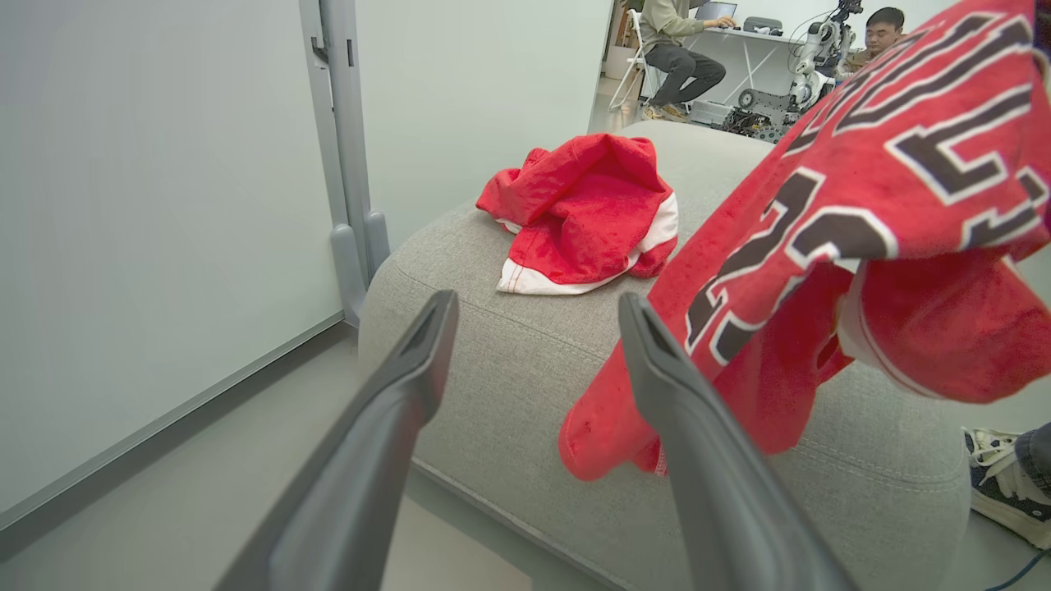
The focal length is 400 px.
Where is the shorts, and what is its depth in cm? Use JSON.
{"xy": [587, 213], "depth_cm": 34.3}
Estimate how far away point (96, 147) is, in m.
0.352
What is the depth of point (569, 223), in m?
0.346
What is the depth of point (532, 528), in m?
0.396
